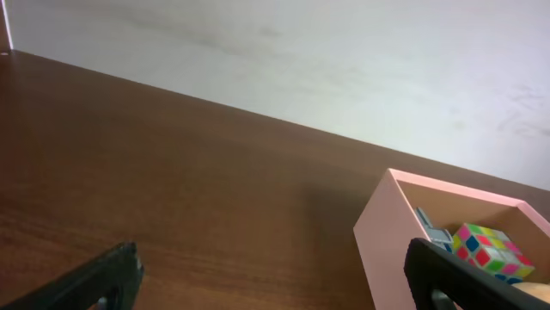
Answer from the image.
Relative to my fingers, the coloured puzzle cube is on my right.
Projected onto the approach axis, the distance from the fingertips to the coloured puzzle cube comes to 6.7 inches.
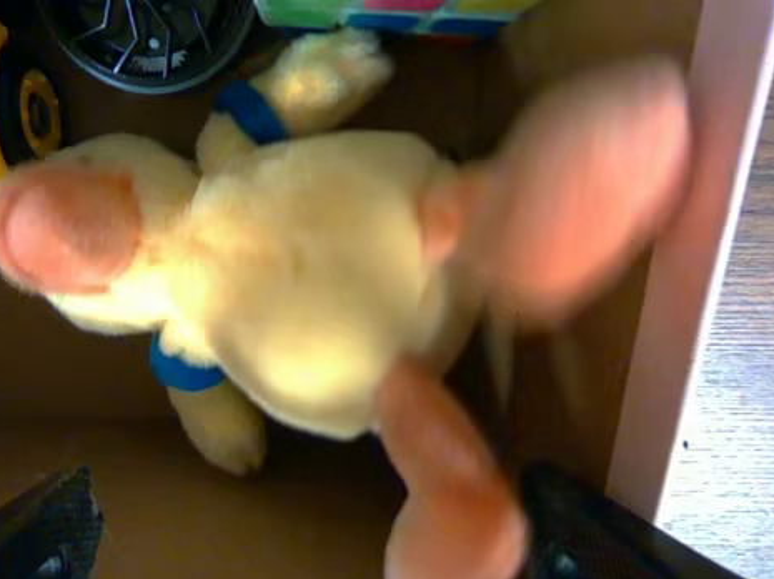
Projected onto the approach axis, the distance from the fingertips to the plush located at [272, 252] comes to 0.9 inches.
